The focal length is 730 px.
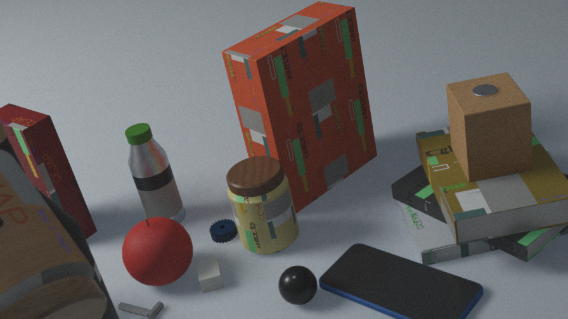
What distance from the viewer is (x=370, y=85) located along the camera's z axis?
113.9 centimetres

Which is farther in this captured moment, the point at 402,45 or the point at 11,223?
the point at 402,45

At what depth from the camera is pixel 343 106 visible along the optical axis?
0.89 metres

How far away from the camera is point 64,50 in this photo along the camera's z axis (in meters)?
1.55

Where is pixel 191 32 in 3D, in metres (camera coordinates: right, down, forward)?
(-0.190, -0.260, 1.500)

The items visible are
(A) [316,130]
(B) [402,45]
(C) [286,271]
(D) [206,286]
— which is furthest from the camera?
(B) [402,45]

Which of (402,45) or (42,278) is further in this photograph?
(402,45)

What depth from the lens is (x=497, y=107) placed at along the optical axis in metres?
0.71

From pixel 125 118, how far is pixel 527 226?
71.6cm

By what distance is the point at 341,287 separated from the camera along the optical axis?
0.75 metres

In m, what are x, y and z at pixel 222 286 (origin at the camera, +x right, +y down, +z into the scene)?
(-0.066, 0.138, 0.794)

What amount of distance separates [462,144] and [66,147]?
66.8cm

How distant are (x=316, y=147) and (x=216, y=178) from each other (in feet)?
0.58

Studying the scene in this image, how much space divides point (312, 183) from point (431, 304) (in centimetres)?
24.3

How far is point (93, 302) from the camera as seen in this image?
380mm

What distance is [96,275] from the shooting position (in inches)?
24.32

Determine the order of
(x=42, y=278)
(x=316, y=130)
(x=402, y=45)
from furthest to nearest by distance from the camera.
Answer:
(x=402, y=45), (x=316, y=130), (x=42, y=278)

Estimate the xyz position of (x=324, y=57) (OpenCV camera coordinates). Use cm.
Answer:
(4.7, -11.8, 84.6)

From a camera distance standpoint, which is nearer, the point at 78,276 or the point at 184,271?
the point at 78,276

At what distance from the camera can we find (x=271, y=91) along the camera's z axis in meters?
0.80

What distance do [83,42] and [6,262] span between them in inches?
50.85

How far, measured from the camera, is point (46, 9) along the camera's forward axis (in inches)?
72.91

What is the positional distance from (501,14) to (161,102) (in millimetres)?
606
